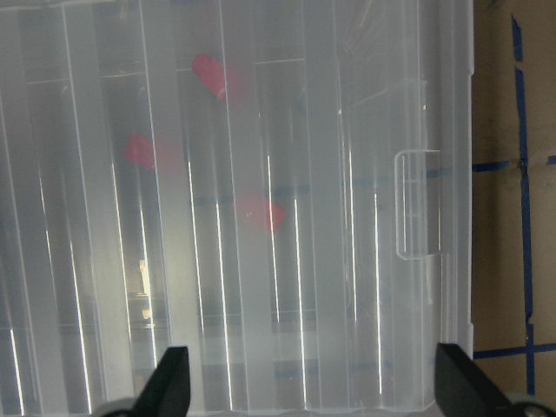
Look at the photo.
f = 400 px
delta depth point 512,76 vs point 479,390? 35.9 cm
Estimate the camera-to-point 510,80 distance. 47.3 cm
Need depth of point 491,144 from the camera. 48.3 cm
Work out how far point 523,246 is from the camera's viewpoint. 49.6 cm
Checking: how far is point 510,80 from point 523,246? 20.2 cm
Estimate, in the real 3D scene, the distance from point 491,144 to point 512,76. 8.2 cm
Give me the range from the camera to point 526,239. 49.5 cm
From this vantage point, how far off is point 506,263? 49.9 cm
